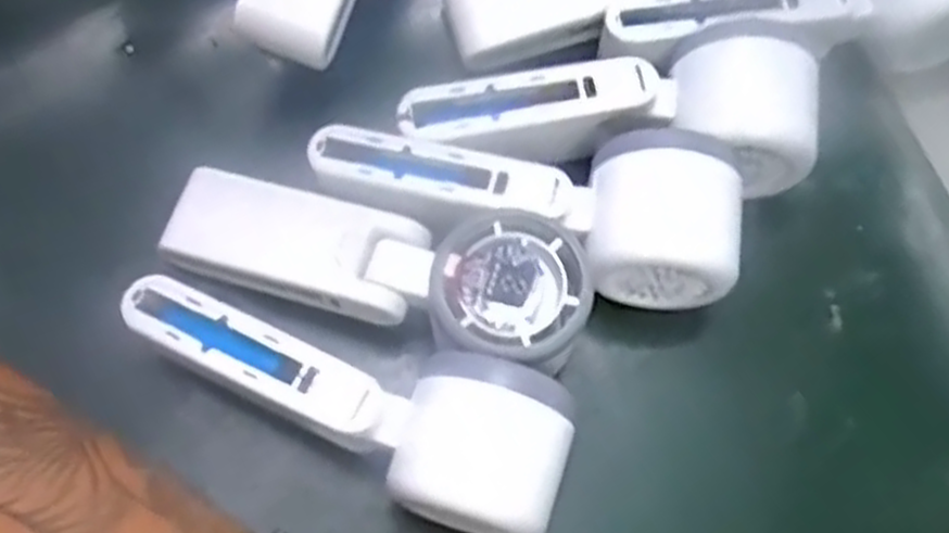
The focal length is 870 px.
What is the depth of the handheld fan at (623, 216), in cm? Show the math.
Opposite edges: (315, 177), (741, 186)
Real size ~ 16.8 cm
Size in pixels = sqrt((741 - 315)**2 + (186 - 177)**2) = 426 px
Depth = focal length * real size / size in pixels = 870 * 16.8 / 426 = 34.3 cm
